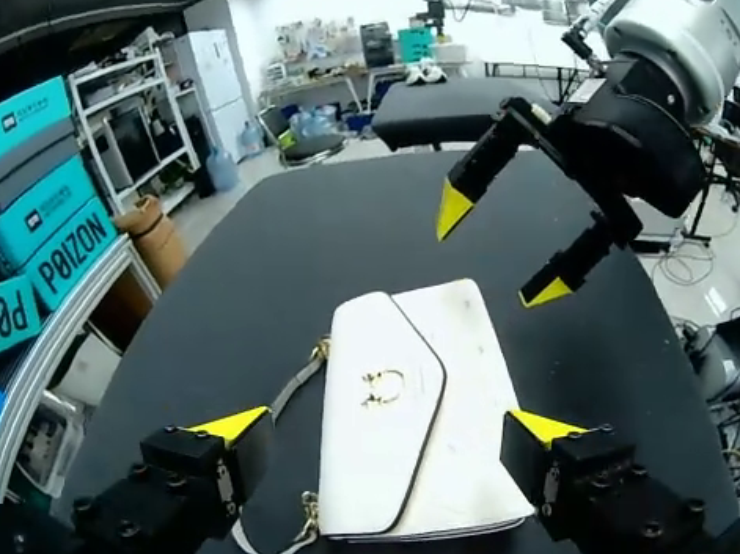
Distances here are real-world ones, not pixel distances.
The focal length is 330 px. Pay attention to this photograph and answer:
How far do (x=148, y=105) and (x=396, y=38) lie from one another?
347.0 centimetres

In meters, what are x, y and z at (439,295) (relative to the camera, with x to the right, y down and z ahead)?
(0.058, 0.016, 0.277)

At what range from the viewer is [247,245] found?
527mm

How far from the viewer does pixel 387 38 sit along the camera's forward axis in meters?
3.93

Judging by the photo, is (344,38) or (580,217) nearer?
(580,217)

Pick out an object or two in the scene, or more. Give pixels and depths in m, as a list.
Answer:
- bag [412, 415]: 0.194 m

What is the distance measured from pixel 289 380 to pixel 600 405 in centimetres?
28.6

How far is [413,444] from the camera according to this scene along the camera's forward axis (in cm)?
17.8

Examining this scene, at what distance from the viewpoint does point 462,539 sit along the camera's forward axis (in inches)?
6.57

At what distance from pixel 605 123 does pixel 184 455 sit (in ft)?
0.69

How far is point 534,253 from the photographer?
1.248 ft

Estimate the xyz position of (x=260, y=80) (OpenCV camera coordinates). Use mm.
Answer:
(-1729, -3067, 4329)

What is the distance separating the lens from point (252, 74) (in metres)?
4.16

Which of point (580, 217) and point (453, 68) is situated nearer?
point (580, 217)

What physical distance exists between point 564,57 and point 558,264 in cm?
544.4

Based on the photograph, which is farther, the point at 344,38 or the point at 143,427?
the point at 344,38

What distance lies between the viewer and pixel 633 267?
1.072 feet

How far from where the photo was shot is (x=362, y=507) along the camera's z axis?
0.15 m
